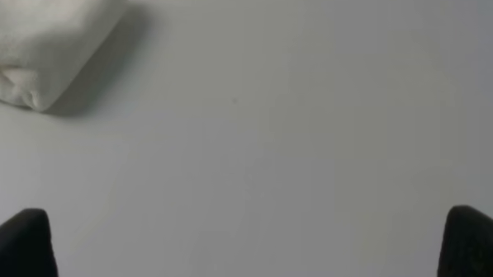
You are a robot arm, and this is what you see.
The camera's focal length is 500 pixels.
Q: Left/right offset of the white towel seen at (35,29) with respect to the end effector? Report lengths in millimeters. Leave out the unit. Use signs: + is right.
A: -189
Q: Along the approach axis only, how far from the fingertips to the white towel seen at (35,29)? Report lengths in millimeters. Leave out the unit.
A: 373
